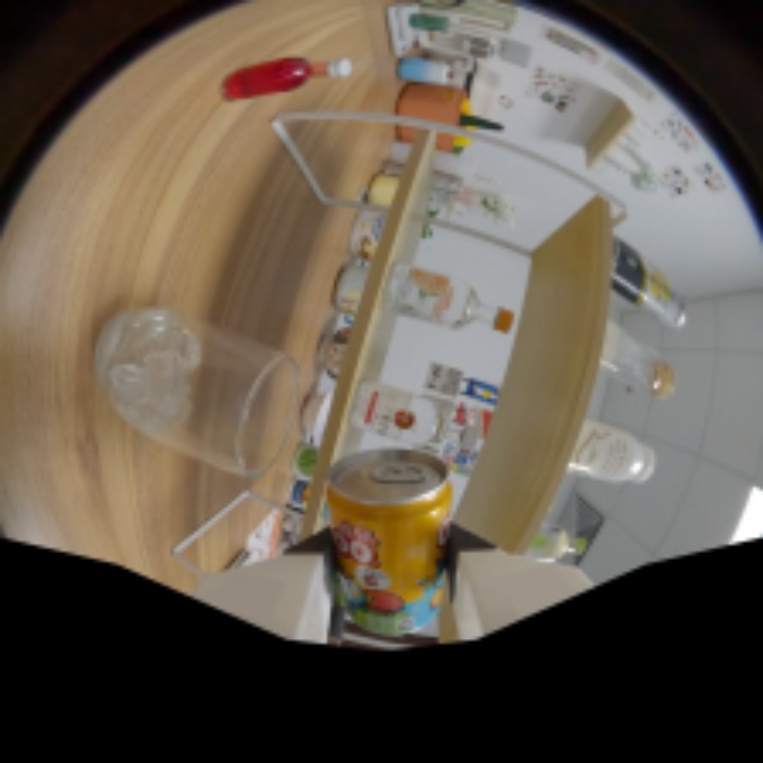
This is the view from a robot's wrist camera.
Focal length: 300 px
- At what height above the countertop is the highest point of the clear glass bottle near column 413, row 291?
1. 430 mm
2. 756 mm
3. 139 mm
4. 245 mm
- 4.
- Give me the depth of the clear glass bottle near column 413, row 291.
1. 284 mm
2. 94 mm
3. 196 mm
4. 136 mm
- 3.
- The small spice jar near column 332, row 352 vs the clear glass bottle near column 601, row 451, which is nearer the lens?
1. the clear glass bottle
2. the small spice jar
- 1.
